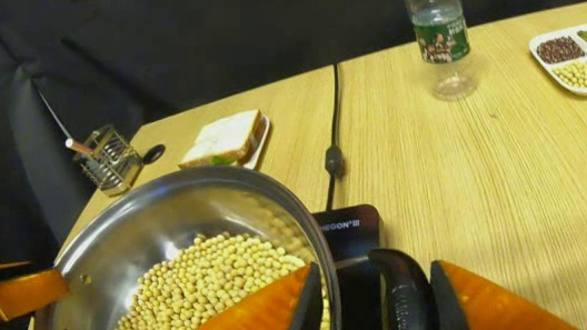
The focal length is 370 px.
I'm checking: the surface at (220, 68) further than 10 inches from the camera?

Yes

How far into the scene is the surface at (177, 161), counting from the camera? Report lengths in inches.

Its depth is about 22.1 inches.

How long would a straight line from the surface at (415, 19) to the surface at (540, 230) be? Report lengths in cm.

Roughly 28.0 centimeters in a straight line.

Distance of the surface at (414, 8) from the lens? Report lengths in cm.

33.4 centimeters from the camera.

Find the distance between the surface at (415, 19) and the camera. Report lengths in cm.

Its depth is about 34.4 centimeters.

